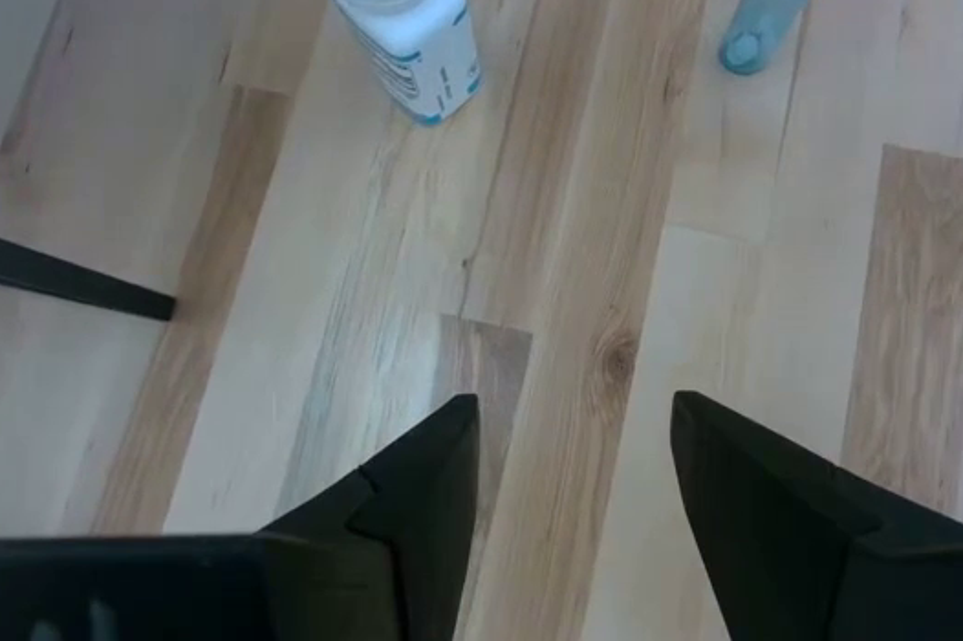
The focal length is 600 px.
Does the small bottle @ (747, 46) sit sideways between the white bottle @ (407, 15) and the image's left edge? No
If the white bottle @ (407, 15) stays put and the small bottle @ (747, 46) is nudged so they touch, which way is the small bottle @ (747, 46) nudged, right or left, as the camera sees it? Left
